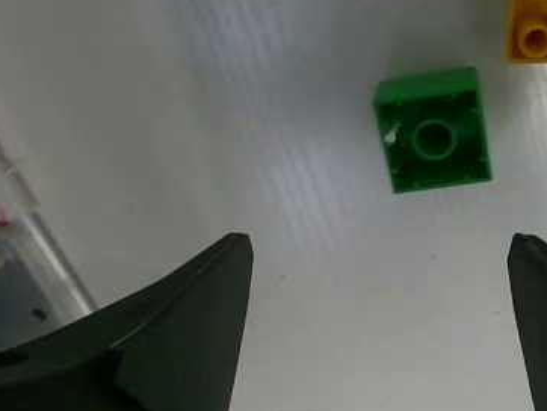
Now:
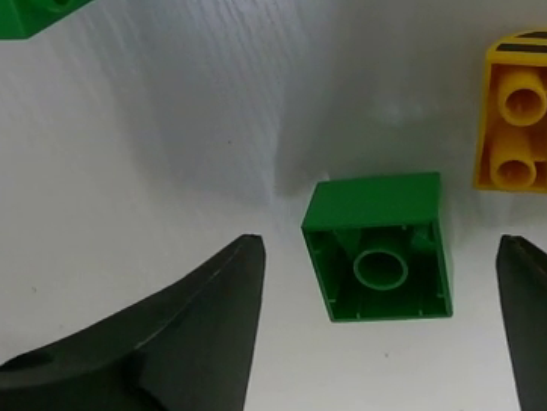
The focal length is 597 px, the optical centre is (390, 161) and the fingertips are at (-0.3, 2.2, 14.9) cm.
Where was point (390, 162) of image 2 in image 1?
[438, 61]
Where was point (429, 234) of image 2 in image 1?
[473, 103]
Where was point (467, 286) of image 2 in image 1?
[503, 157]
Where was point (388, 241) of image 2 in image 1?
[440, 114]
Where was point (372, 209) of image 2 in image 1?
[428, 85]
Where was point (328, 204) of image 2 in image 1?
[393, 87]
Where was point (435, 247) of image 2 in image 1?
[478, 113]
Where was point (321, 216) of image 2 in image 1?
[388, 94]
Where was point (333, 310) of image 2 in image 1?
[395, 181]
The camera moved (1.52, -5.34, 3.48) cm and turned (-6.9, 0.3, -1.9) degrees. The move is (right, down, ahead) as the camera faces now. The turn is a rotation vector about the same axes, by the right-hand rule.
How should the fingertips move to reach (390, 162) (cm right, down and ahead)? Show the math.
Match in image 1: (438, 61)
Lens distortion: small
Corrected for the turn = (438, 61) rotated by (6.9, -0.3, 1.9) degrees = (441, -13)
Parallax in y = -13 − 162 = -175 px
Pixels from centre = -13 − 161 = -174 px
Depth = (focal length × move down − pixels from centre × move ahead) / parallax = (597 × (-5.34) − (-174) × 3.48) / (-175) = (-3187.98 − (-605.52)) / (-175) = -2582.46 / (-175) = 14.8 cm
Right of the camera = (x − centre x) × depth / focal length = (390 − 390) × 14.8 / 597 = 0.0 cm
Down from the camera = (y − centre y) × depth / focal length = (162 − 161) × 14.8 / 597 = 0.0 cm
Offset = (right, down, depth) − fingertips = (0.0, 0.0, 14.8) − (-0.3, 2.2, 14.9) = (0.3, -2.2, -0.1) cm
If I closed now, would that point be between the fingertips? maybe
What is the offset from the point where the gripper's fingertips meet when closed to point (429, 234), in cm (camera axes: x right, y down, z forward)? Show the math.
Match in image 1: (473, 103)
Lens distortion: small
Corrected for the turn = (473, 103) rotated by (6.9, -0.3, 1.9) degrees = (474, 32)
Parallax in y = 32 − 234 = -202 px
Pixels from centre = 32 − 161 = -129 px
Depth = (focal length × move down − pixels from centre × move ahead) / parallax = (597 × (-5.34) − (-129) × 3.48) / (-202) = (-3187.98 − (-448.92)) / (-202) = -2739.06 / (-202) = 13.6 cm
Right of the camera = (x − centre x) × depth / focal length = (429 − 390) × 13.6 / 597 = 0.9 cm
Down from the camera = (y − centre y) × depth / focal length = (234 − 161) × 13.6 / 597 = 1.7 cm
Offset = (right, down, depth) − fingertips = (0.9, 1.7, 13.6) − (-0.3, 2.2, 14.9) = (1.2, -0.5, -1.3) cm
If I closed now, would that point be between the fingertips? maybe
